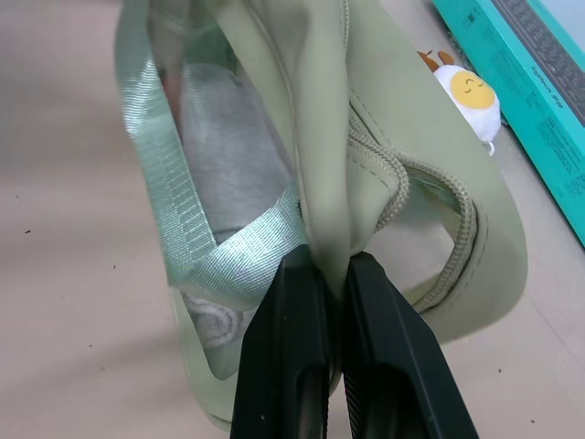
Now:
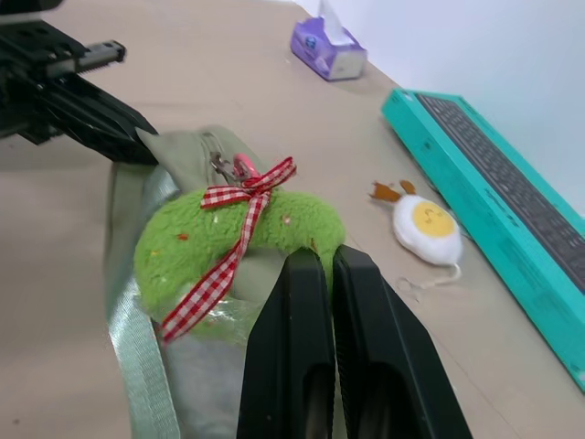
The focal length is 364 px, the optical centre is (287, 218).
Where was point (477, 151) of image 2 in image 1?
[526, 28]
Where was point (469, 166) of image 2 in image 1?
[516, 42]
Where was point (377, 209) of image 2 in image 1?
hidden
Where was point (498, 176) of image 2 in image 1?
[546, 56]
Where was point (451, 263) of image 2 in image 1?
[485, 141]
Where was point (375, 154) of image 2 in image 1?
[409, 27]
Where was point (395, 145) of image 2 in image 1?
[431, 22]
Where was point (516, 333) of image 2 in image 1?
[542, 217]
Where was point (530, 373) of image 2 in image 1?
[551, 253]
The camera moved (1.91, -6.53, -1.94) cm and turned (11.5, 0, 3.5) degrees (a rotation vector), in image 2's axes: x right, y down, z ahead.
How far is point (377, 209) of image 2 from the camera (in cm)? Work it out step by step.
Match in image 1: hidden, so can't triangulate
Depth by eye ≈ 44.3 cm
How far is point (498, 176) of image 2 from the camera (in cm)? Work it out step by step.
Match in image 1: (546, 56)
Lens distortion: small
Corrected for the turn = (546, 56) rotated by (-11.5, 0, -3.5) degrees = (521, 123)
Parallax in y = 123 − 176 = -53 px
Pixels from centre = 123 − 218 = -95 px
Depth = (focal length × move down − pixels from centre × move ahead) / parallax = (364 × (-6.53) − (-95) × (-1.94)) / (-53) = (-2376.92 − 184.3) / (-53) = -2561.22 / (-53) = 48.3 cm
